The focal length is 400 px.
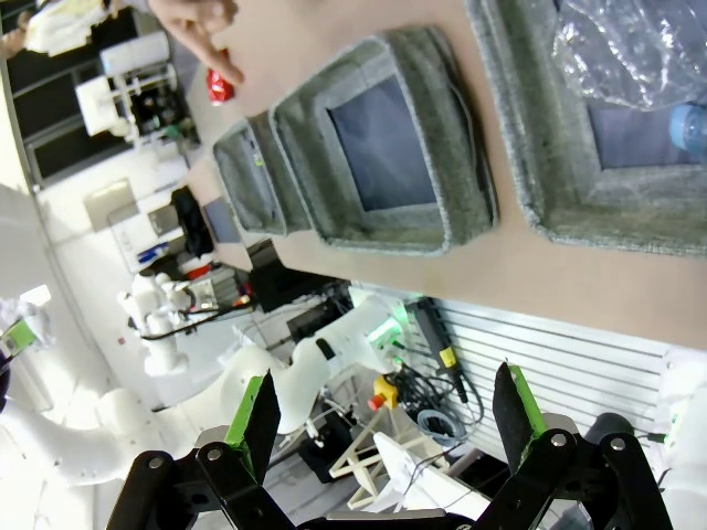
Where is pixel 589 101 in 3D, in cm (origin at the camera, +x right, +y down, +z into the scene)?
(17.8, -13.1, 25.3)

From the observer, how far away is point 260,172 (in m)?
0.865

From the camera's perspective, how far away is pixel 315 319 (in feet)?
9.486

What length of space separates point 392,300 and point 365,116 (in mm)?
505

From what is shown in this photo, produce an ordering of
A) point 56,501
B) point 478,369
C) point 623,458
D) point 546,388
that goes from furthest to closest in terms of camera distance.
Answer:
point 56,501 → point 478,369 → point 546,388 → point 623,458

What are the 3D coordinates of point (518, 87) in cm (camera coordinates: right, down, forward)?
(11.7, -13.3, 25.4)

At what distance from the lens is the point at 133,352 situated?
17.111ft

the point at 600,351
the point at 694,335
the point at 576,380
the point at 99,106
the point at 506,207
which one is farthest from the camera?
the point at 99,106

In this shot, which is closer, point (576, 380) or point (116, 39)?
point (576, 380)

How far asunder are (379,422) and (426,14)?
8.701 feet

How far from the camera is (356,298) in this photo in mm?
1061

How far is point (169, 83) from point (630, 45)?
16.319 feet

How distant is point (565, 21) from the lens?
9.16 inches

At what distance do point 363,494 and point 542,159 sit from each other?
2.629 m

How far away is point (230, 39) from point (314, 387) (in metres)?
0.763

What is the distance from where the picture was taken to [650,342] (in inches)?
16.17

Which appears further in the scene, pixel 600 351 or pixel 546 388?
pixel 546 388

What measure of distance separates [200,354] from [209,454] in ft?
9.231

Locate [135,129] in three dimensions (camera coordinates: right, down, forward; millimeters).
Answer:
(-2565, -1653, 4004)

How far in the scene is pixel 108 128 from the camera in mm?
3899

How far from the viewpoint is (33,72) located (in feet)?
11.348

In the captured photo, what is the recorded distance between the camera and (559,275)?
36.0 cm

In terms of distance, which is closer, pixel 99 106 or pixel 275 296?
pixel 275 296
